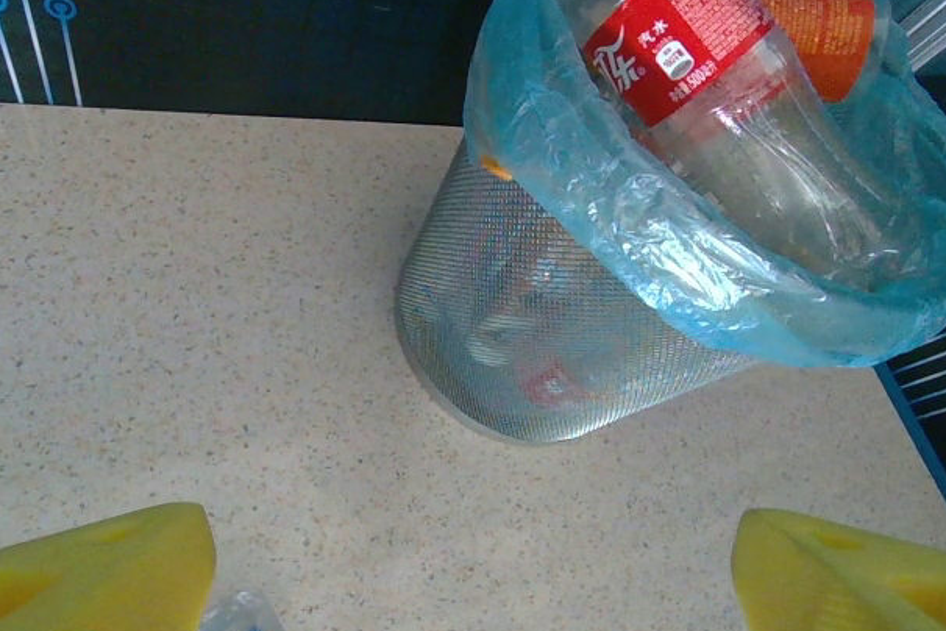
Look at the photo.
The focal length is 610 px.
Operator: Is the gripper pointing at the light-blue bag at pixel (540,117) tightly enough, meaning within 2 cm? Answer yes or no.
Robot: no
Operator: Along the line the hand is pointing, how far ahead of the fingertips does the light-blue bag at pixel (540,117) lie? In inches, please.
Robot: approximately 5.9 in
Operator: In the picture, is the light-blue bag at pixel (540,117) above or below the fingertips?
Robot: above
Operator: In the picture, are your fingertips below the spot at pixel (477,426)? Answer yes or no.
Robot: yes
